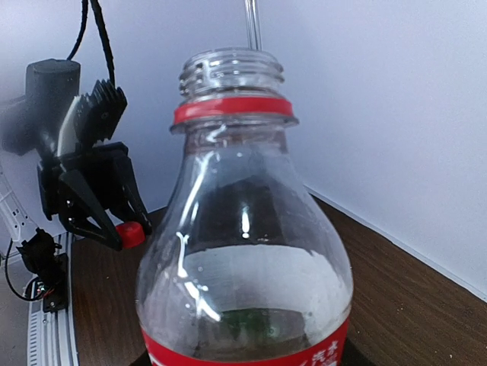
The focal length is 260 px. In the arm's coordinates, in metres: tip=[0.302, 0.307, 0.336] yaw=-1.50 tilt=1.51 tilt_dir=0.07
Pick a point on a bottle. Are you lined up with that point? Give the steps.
Bottle: pixel (244, 282)
Spot straight below the gripper: (251, 320)
Error right in the image ≈ 0.002 m
Error up in the image ≈ -0.018 m, ignoring height (the point only appears above the landing spot because of the viewpoint)
Image right, in the arm's axes = (cos(yaw), sin(yaw)) = (cos(-1.50), sin(-1.50)) = (0.071, -0.997)
Image up, in the arm's axes = (-sin(yaw), cos(yaw)) = (0.997, 0.071)
Move = error right · image right + error up · image up = 0.002 · (0.071, -0.997) + (-0.018) · (0.997, 0.071) = (-0.018, -0.003) m
New position = tip + move = (0.302, 0.307) + (-0.018, -0.003) = (0.284, 0.304) m
Distance to move = √((-0.018)² + (-0.003)²) = 0.018 m
Lined up (within 0.02 m)? 0.018 < 0.02, so yes
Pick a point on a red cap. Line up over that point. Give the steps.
Red cap: pixel (131, 232)
Spot straight below the gripper: (251, 320)
Error right in the image ≈ -0.104 m
Error up in the image ≈ 0.104 m
Image right, in the arm's axes = (cos(yaw), sin(yaw)) = (cos(-1.50), sin(-1.50)) = (0.071, -0.997)
Image up, in the arm's axes = (-sin(yaw), cos(yaw)) = (0.997, 0.071)
Move = error right · image right + error up · image up = -0.104 · (0.071, -0.997) + 0.104 · (0.997, 0.071) = (0.096, 0.111) m
New position = tip + move = (0.302, 0.307) + (0.096, 0.111) = (0.398, 0.418) m
Distance to move = √(0.096² + 0.111²) = 0.147 m
Lined up before moving (within 0.02 m)? 0.147 ≥ 0.02, so no
